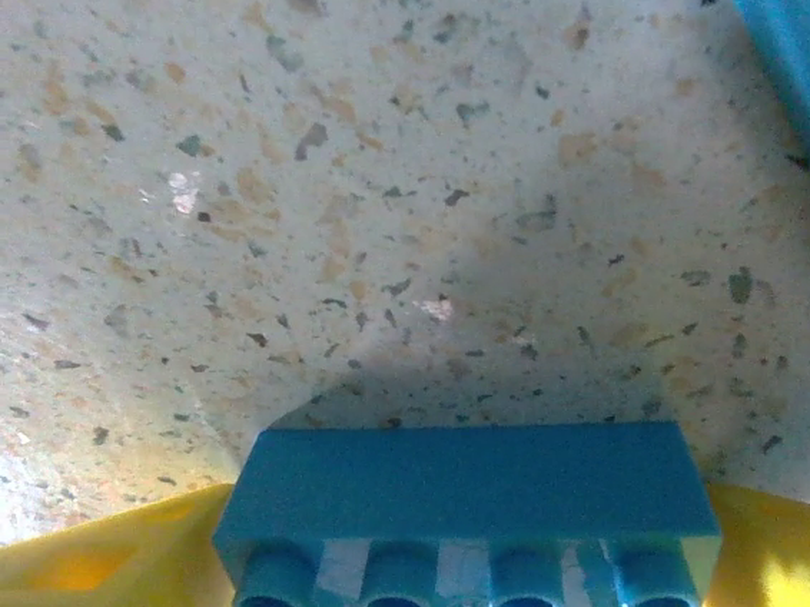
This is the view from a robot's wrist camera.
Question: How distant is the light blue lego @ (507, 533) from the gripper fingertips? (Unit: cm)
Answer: 2.5

